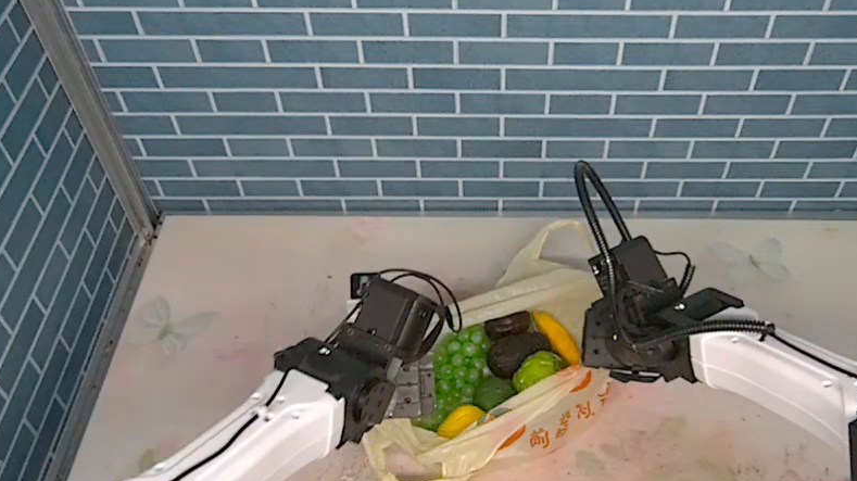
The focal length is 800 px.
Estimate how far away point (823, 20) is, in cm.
101.3
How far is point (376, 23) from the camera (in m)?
1.02
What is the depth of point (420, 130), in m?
1.16
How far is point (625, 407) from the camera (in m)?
1.02
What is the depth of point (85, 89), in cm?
106.7
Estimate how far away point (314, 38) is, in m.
1.04
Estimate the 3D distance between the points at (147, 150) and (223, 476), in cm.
82.2
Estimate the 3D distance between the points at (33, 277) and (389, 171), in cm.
49.0
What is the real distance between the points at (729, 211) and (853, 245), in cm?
19.1
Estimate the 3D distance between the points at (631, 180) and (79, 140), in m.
0.79
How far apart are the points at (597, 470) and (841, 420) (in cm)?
45.6
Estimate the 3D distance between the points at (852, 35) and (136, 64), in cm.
93.7
